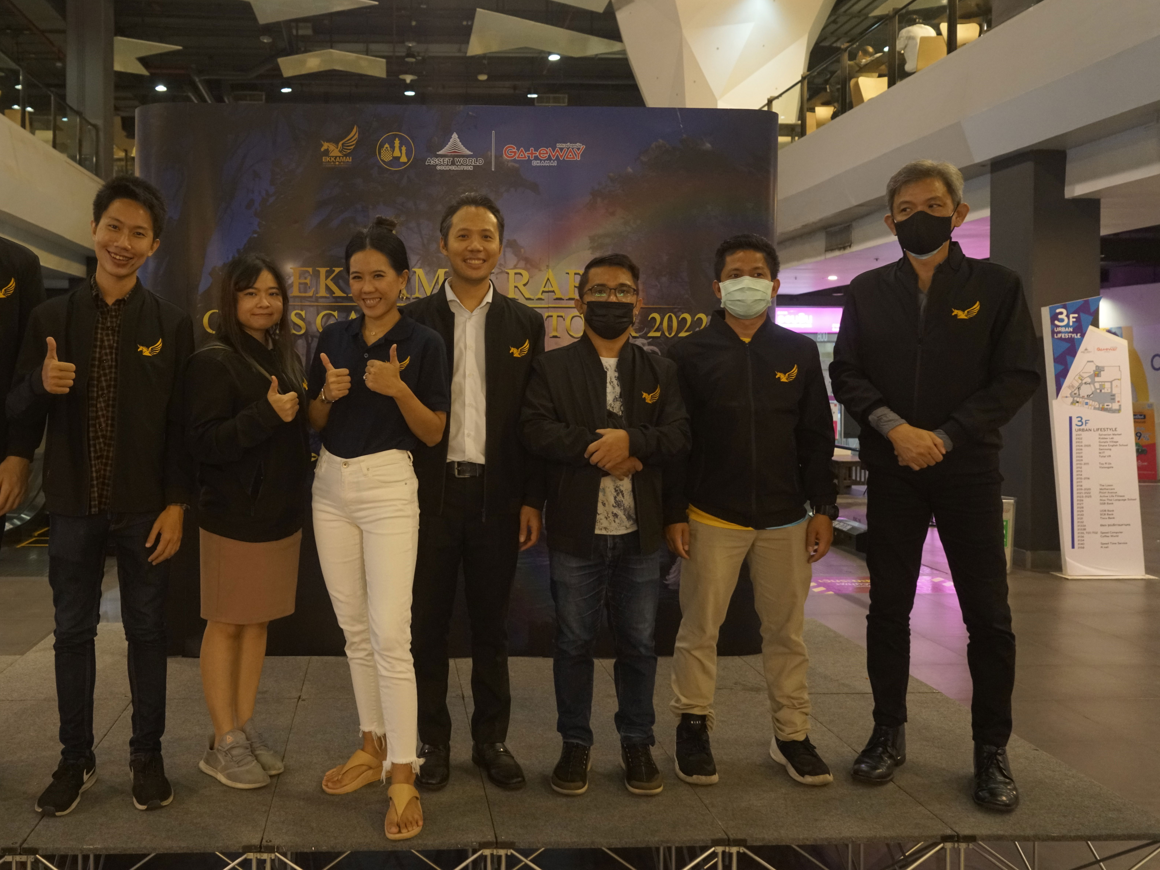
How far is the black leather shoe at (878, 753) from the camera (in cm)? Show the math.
Opposite edges: (906, 722), (870, 783)
Real size across the line of sight ≈ 21.4 cm
Apparent size = √((906 − 870)² + (783 − 722)²) = 71 px
Focal length ≈ 1010 px
Distance = focal length × real size / apparent size = 1010 × 21.4 / 71 = 304.4 cm
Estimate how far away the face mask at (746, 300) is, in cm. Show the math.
Opposite edges: (721, 297), (772, 297)
Real size across the line of sight ≈ 15.3 cm
Apparent size = 772 − 721 = 51 px
Distance = focal length × real size / apparent size = 1010 × 15.3 / 51 = 303.0 cm
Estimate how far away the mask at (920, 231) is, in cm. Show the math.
Opposite edges: (895, 232), (952, 232)
Real size across the line of sight ≈ 16.0 cm
Apparent size = 952 − 895 = 57 px
Distance = focal length × real size / apparent size = 1010 × 16.0 / 57 = 283.5 cm
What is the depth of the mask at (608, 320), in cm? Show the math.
Opposite edges: (584, 319), (633, 319)
Real size across the line of sight ≈ 14.3 cm
Apparent size = 633 − 584 = 49 px
Distance = focal length × real size / apparent size = 1010 × 14.3 / 49 = 294.8 cm
